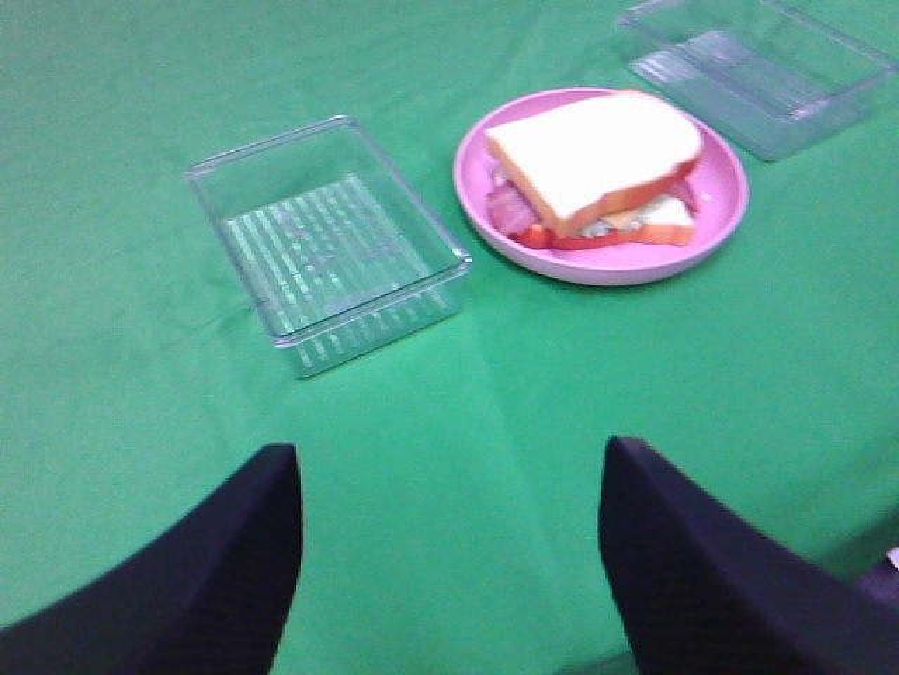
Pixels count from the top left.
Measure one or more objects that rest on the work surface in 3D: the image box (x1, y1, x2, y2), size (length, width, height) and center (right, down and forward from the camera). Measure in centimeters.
1. clear plastic container: [185, 115, 471, 377]; [19.0, 13.2, 4.8]; [-8.6, -7.1, 48.7] cm

